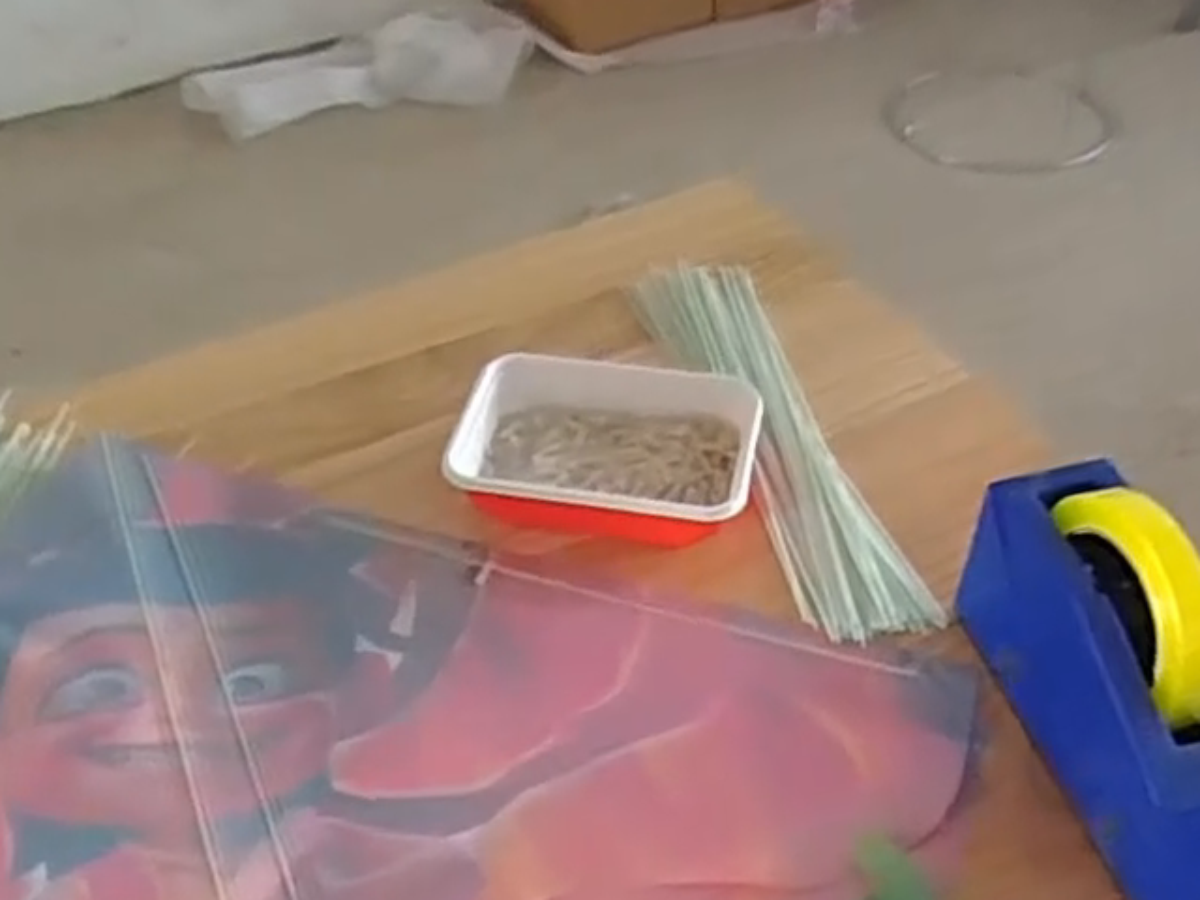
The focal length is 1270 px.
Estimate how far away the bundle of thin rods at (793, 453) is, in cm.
75.6
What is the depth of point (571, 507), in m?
0.70
